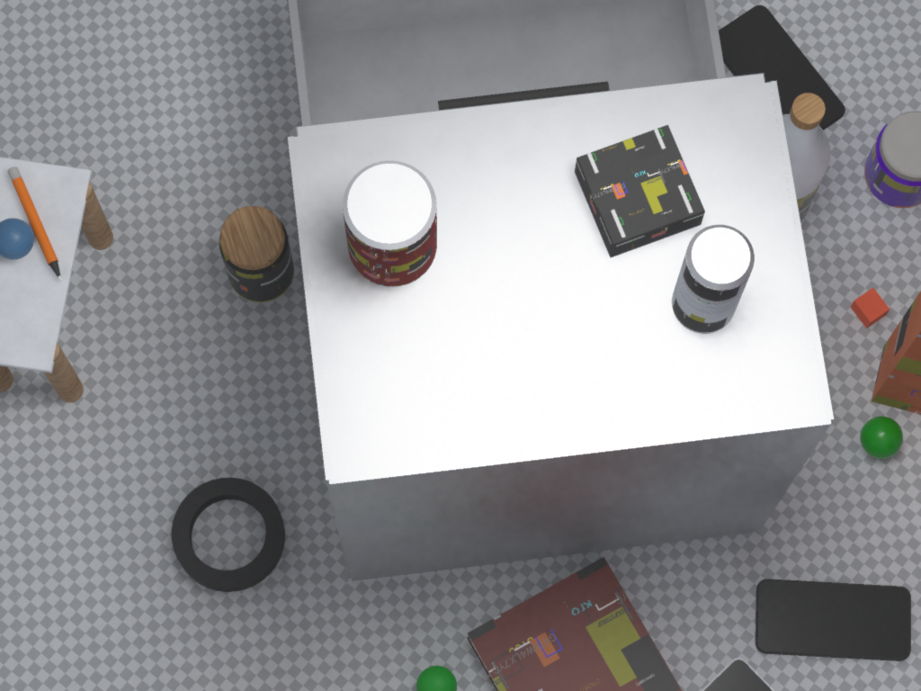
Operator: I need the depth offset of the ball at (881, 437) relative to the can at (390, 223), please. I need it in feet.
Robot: 1.7 feet
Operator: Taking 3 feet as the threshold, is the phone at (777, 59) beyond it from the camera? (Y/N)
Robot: Y
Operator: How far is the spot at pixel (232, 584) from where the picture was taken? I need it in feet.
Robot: 7.7 feet
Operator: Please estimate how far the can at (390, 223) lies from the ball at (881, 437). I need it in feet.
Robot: 2.4 feet
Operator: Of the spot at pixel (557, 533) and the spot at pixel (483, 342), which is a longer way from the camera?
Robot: the spot at pixel (557, 533)
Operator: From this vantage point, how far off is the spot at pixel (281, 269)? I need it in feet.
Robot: 7.8 feet
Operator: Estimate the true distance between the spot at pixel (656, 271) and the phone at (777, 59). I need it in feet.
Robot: 2.0 feet
